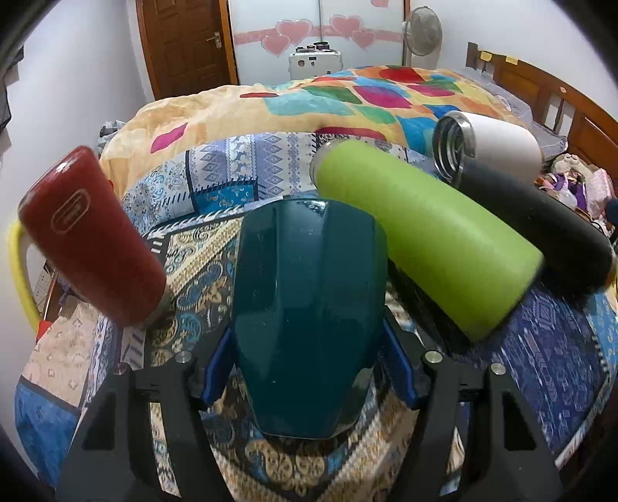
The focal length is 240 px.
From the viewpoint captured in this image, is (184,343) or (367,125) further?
(367,125)

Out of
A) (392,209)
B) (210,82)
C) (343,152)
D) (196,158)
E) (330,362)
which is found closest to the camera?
(330,362)

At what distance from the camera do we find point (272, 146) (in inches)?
14.15

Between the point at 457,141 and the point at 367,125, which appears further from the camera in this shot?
the point at 367,125

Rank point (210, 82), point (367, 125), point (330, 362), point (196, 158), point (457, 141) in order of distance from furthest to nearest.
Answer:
point (210, 82) > point (367, 125) > point (196, 158) > point (457, 141) > point (330, 362)

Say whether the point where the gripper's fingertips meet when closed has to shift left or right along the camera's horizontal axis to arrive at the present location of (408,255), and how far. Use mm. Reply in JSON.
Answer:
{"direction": "right", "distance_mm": 55}

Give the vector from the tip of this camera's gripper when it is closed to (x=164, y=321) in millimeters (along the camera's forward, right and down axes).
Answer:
(11, -104, 17)

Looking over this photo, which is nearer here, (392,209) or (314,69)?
(392,209)

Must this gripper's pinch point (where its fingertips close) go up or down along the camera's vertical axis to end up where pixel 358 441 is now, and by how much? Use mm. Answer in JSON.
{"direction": "down", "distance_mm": 61}

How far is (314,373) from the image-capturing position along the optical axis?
0.237ft

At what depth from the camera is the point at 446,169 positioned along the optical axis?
0.751 ft

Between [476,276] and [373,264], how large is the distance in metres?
0.054

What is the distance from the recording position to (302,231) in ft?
0.271

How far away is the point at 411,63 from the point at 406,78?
1.232 m

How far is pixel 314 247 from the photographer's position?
0.081 meters

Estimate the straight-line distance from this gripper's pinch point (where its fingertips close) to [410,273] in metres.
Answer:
0.062

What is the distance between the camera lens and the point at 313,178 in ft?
0.619

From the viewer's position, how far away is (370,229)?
0.091 metres

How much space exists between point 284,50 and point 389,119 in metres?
1.587

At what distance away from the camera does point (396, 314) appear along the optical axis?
13.5cm

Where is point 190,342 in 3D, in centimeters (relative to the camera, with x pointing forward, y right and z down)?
(13.2, -7.8, 6.1)

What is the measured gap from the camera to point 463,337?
11.7 cm

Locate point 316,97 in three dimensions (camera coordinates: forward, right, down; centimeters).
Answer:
(44.6, 1.4, -33.4)

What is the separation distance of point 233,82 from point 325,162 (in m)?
1.891

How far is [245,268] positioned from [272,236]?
1.7cm

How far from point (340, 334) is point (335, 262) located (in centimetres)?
2.5

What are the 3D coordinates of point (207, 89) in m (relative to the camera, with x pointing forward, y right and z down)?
(1.851, -1.044, -1.631)
